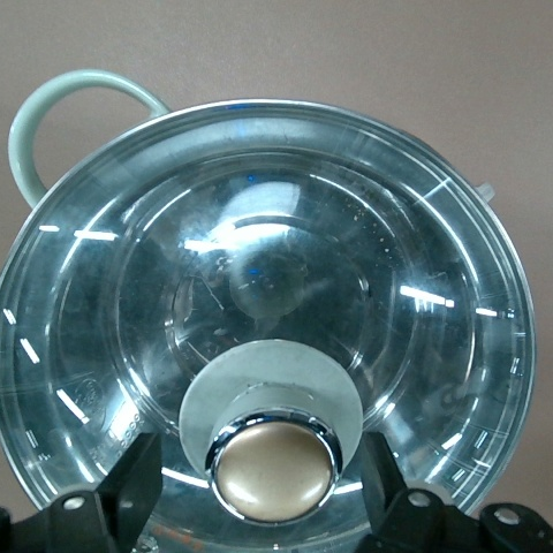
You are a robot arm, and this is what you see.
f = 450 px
### Moving the lid so it sits at the tan knob: farther from the camera, or closer to the camera?
closer

### From what you can see, is the tan knob too wide to fit between fingers opened to 60mm? Reply YES or NO.
NO

### Direction in the image for moving the tan knob to the lid? Answer up or down.
up

